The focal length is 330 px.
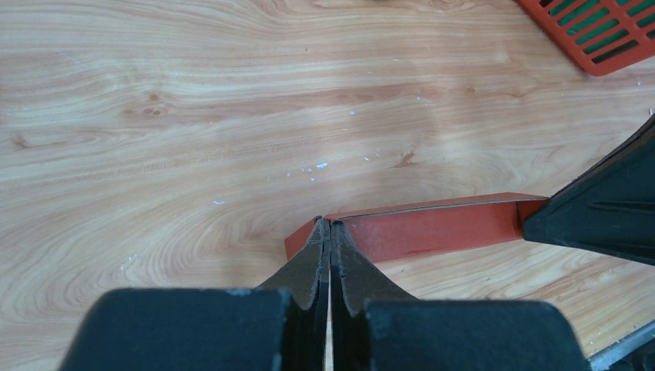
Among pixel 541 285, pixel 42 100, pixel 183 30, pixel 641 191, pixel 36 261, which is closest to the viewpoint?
pixel 641 191

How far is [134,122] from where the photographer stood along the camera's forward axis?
0.219 metres

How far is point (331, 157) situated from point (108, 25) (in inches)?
7.12

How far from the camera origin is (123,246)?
20.0cm

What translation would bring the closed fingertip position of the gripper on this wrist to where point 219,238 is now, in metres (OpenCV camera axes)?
(-0.073, 0.015, 0.069)

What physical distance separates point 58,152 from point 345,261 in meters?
0.205

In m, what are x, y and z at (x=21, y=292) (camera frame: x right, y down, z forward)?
(-0.169, 0.056, 0.179)

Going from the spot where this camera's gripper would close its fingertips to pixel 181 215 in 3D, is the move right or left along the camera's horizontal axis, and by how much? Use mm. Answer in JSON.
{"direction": "left", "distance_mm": 97}

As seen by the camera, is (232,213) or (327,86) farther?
(327,86)

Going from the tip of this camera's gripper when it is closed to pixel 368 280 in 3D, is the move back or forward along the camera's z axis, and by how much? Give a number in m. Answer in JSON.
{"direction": "back", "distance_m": 0.066}

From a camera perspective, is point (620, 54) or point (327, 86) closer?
point (327, 86)

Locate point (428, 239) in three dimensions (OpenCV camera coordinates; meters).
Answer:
(0.048, 0.026, 0.170)

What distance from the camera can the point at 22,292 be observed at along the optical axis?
18.0 cm

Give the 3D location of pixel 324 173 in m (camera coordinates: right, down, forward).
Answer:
(-0.007, -0.011, 0.253)

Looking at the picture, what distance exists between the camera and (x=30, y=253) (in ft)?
0.606

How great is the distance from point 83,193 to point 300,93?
0.161 meters

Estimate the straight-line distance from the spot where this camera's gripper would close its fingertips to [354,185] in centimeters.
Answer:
11.2

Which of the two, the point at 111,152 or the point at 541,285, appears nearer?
the point at 111,152

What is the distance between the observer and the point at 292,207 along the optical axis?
0.782 ft

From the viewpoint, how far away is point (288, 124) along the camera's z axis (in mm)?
253

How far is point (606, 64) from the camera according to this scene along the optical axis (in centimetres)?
36.0

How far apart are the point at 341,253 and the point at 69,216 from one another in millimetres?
182

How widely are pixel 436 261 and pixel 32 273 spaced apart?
261mm

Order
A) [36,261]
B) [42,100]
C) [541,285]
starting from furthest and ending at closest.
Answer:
[541,285], [42,100], [36,261]

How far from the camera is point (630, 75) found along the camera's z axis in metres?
0.418

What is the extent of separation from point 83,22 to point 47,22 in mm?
19

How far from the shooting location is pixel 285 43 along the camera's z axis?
27.0 centimetres
